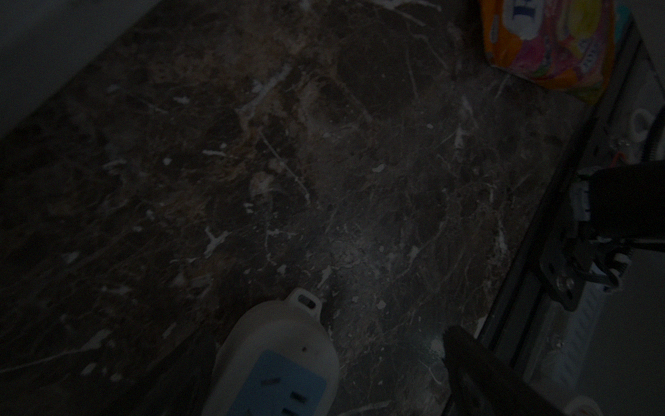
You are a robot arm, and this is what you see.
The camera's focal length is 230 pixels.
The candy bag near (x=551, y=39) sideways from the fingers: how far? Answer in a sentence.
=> In the left-right direction, the candy bag near (x=551, y=39) is displaced from the claw by 19.3 centimetres right.
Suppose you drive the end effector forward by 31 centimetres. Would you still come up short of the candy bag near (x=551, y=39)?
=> no
